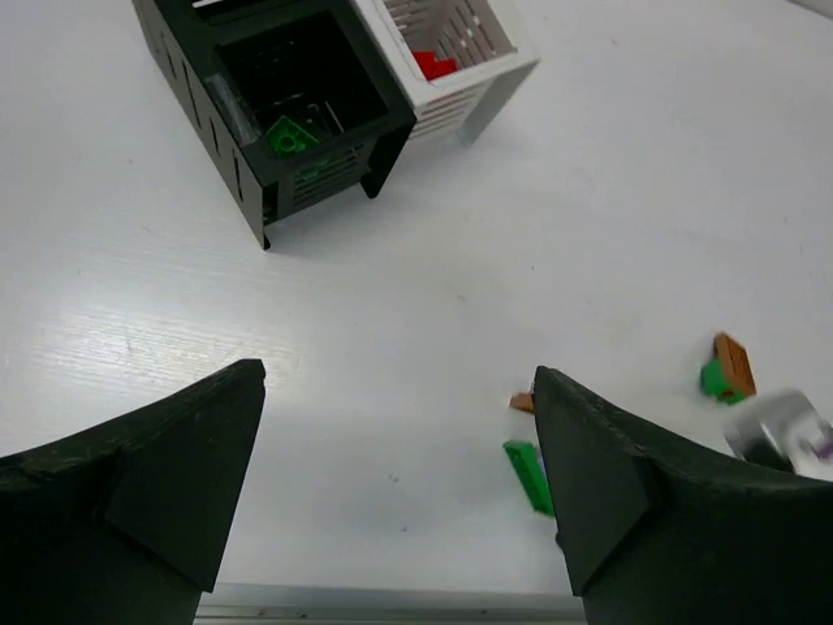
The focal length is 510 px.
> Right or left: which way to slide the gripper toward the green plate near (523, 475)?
right
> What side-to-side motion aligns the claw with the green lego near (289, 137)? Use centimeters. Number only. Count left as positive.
9.1
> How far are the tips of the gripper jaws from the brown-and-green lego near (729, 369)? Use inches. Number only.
17.5
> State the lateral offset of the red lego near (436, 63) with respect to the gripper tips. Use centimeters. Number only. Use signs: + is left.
-1.9
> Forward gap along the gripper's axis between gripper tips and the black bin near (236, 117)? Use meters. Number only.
0.183
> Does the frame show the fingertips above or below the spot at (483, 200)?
Below
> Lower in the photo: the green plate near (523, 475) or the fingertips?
The green plate near (523, 475)
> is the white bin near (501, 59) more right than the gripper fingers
Yes
